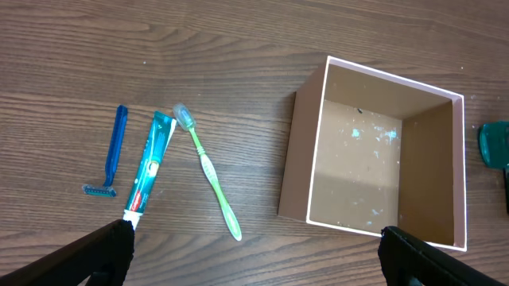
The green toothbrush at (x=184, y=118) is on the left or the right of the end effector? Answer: left
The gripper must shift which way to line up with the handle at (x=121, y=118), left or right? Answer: left
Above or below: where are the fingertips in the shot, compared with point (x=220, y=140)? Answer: below
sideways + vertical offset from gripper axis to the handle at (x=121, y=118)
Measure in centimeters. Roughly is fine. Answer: left by 17 cm and down by 4 cm
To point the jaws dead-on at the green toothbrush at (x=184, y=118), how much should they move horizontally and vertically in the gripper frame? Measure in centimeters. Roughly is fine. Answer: left by 9 cm and down by 4 cm
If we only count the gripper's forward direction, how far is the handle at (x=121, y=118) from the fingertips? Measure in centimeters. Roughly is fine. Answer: approximately 23 cm
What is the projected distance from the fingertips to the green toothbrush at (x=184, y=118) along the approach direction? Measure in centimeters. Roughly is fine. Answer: approximately 23 cm
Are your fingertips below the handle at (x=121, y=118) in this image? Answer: yes
